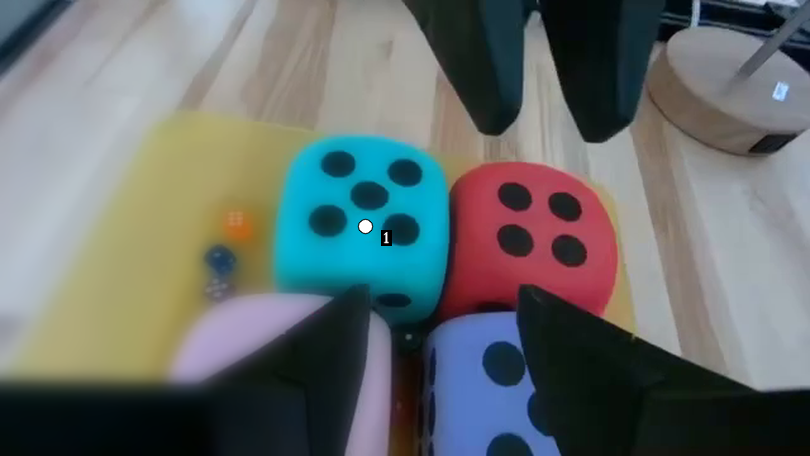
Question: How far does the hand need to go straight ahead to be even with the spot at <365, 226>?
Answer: Approx. 0.076 meters.

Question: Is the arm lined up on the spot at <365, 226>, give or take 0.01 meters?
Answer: No.

